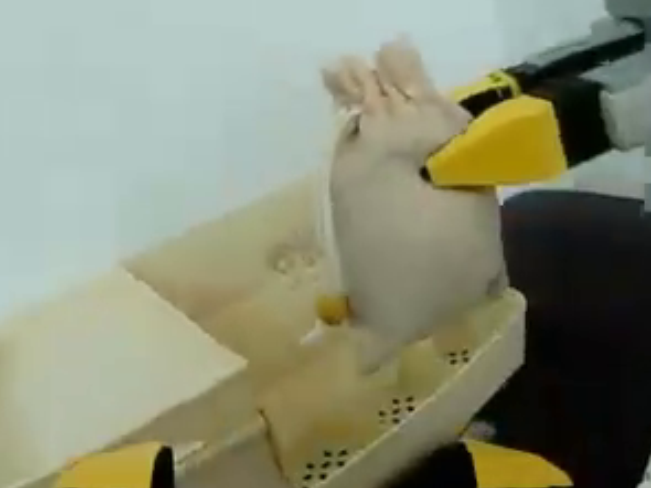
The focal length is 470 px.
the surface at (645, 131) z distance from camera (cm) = 12.9
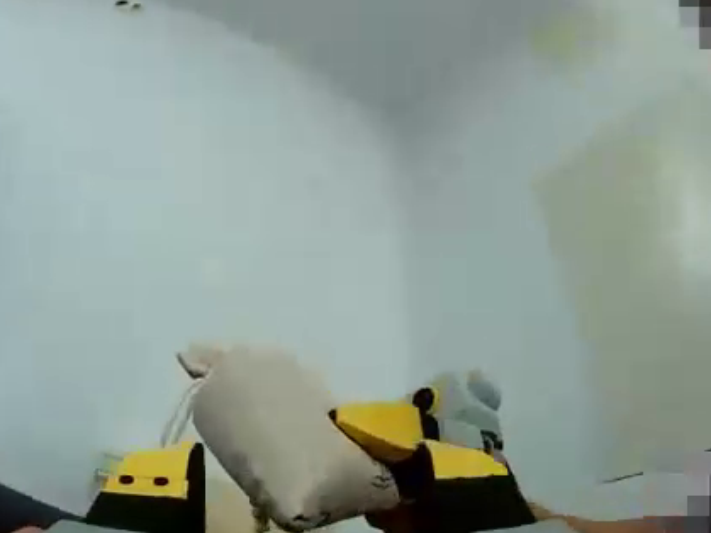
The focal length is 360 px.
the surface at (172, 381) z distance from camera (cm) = 60.8
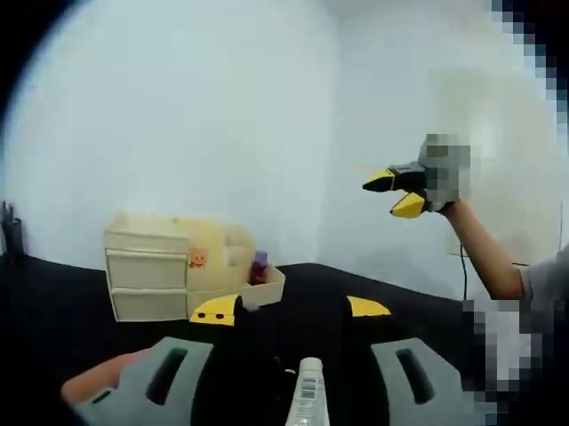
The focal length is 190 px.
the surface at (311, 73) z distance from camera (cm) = 66.9
